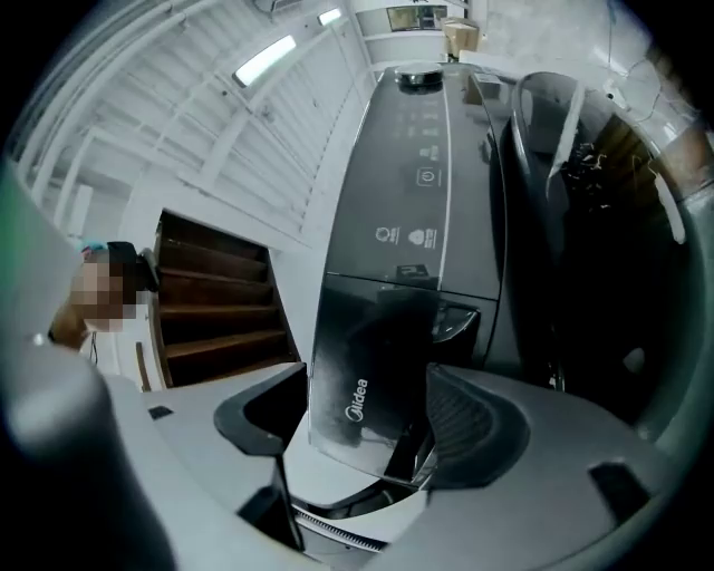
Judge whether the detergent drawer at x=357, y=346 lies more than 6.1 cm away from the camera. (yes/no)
yes

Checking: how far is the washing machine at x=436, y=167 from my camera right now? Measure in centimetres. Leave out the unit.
10.9

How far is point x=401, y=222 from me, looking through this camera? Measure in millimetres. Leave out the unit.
117

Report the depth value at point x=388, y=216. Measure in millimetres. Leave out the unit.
120

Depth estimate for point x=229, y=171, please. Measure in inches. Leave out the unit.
50.5

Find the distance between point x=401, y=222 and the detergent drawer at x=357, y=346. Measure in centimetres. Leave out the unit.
9.3

